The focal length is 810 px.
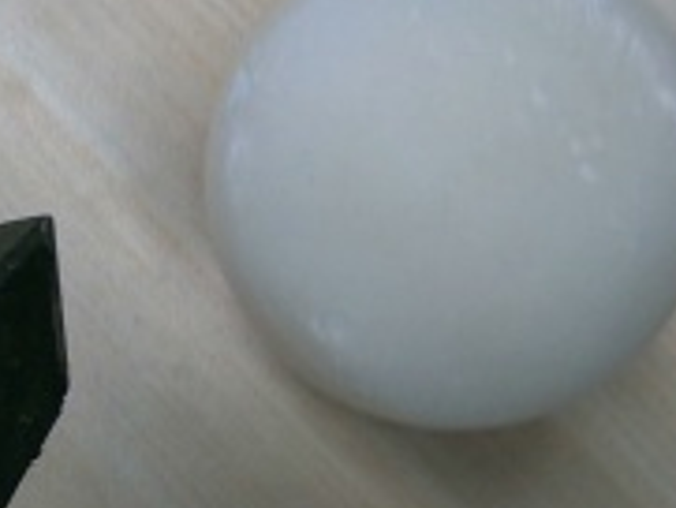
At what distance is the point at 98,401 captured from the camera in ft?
0.467

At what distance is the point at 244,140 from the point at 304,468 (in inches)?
2.59

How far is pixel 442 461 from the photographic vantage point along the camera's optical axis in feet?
0.466

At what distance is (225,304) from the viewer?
0.138 m

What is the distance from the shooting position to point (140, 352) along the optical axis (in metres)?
0.140

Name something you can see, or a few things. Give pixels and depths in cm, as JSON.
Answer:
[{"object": "glossy white ball", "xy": [461, 177], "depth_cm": 9.9}]

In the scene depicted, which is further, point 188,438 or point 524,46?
point 188,438

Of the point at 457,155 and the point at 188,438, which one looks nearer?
the point at 457,155

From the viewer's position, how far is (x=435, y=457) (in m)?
0.142

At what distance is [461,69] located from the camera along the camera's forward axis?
0.098 meters

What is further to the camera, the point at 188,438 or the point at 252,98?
the point at 188,438

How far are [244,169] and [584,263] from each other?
44 millimetres

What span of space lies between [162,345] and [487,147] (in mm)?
70

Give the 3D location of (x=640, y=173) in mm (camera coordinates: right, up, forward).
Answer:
(37, 10, 99)

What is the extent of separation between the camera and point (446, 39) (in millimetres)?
98

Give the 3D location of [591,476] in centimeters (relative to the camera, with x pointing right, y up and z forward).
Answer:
(4.3, -3.8, 14.2)

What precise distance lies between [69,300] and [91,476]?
1.25 inches

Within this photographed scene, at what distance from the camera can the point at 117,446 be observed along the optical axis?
14.4 cm
